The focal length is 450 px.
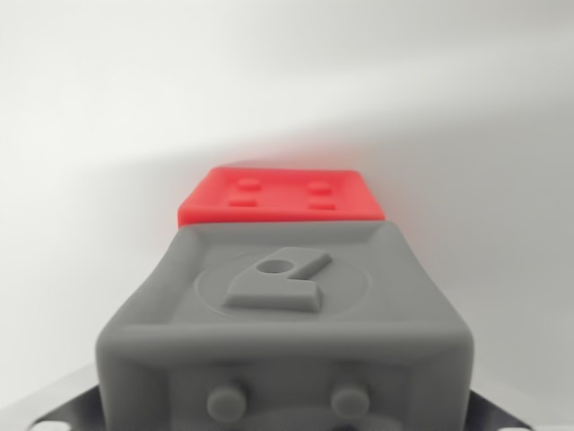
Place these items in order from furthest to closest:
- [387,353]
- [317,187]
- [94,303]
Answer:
[94,303] → [317,187] → [387,353]

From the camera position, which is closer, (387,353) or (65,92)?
(387,353)

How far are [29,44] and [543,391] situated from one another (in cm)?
23.8

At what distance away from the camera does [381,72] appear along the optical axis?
0.156 m

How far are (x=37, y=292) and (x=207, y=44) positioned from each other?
0.382ft

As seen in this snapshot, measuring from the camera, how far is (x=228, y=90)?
0.519 ft

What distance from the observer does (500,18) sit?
152mm

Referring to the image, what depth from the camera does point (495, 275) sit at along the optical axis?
0.583 ft

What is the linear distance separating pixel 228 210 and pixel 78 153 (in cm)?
7.8

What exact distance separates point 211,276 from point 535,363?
159 millimetres

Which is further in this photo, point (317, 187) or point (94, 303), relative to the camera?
point (94, 303)

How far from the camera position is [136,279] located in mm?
179

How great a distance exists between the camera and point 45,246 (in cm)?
17.5

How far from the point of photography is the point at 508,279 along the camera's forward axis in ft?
0.585

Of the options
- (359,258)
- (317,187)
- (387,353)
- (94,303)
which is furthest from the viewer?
(94,303)

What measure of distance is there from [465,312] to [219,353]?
139 millimetres

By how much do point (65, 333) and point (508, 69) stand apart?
0.638ft

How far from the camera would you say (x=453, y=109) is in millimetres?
160

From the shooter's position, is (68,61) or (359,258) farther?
(68,61)

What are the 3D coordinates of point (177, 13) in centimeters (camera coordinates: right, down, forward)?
(-3.8, -6.7, 15.1)

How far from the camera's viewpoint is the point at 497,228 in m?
0.172

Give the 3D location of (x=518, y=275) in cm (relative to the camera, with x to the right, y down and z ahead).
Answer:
(8.8, 2.3, 17.8)

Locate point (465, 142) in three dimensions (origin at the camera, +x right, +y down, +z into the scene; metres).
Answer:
(0.062, -0.027, 0.163)
